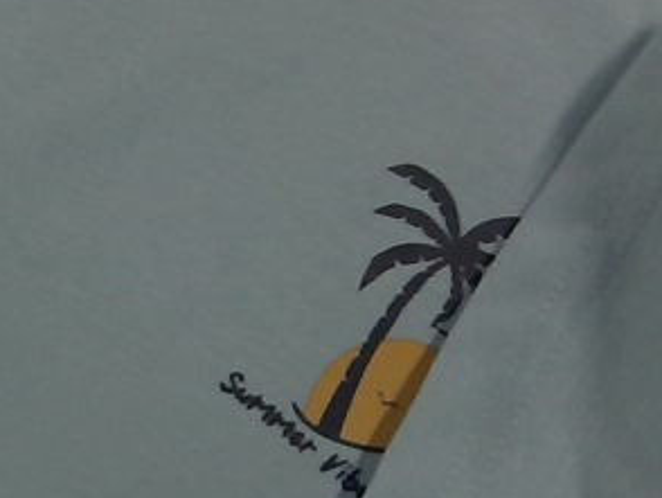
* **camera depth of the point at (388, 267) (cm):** 22
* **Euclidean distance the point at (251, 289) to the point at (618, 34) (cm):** 10
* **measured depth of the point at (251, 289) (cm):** 22
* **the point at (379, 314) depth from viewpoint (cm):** 22
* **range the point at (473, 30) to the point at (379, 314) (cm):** 7
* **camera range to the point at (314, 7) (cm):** 23
